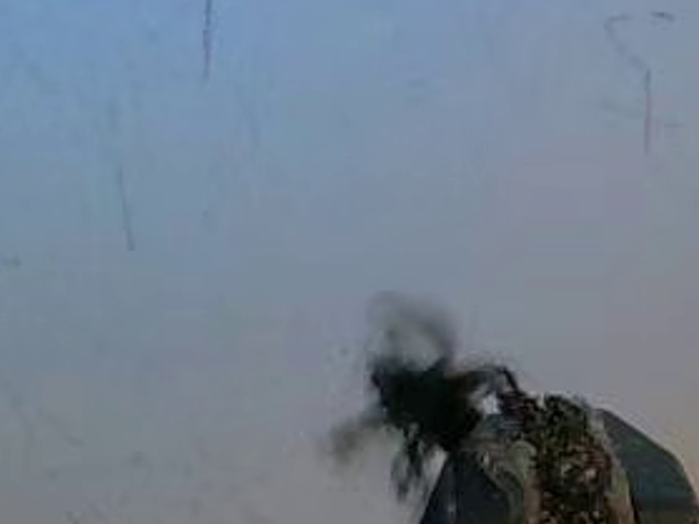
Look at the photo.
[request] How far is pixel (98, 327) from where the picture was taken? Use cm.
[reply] Estimated at 29.5 cm.
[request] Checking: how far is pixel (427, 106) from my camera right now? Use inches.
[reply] It's roughly 10.4 in from the lens.
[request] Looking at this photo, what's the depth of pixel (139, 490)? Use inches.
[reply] I'd estimate 12.1 in.
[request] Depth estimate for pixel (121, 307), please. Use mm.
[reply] I'd say 292 mm.
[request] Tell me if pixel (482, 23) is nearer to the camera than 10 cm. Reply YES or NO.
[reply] NO
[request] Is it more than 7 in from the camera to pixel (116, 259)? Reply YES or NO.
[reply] YES
